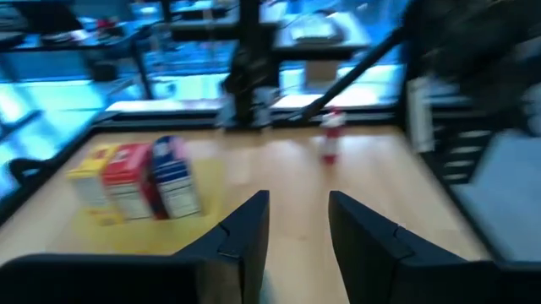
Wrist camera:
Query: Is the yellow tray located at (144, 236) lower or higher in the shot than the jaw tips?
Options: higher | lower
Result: lower
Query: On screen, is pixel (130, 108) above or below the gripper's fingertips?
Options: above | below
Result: above
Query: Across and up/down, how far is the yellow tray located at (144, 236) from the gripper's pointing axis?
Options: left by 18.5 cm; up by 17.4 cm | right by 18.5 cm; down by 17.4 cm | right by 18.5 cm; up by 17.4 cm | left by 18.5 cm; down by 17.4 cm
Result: left by 18.5 cm; down by 17.4 cm
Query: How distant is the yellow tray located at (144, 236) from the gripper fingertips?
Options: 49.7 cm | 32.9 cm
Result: 32.9 cm
